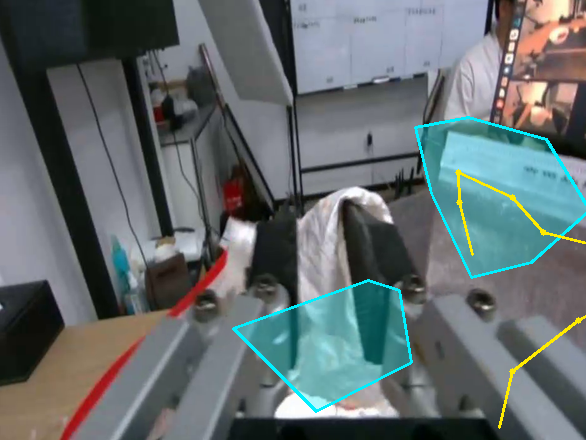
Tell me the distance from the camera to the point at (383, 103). 2.88m
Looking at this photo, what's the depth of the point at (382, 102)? 2.88m
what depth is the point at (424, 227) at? 0.28m
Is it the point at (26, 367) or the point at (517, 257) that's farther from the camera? the point at (26, 367)
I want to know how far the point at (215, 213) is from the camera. 2.21m
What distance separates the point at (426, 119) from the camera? 1.93m
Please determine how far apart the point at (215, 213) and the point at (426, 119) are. 1.52m
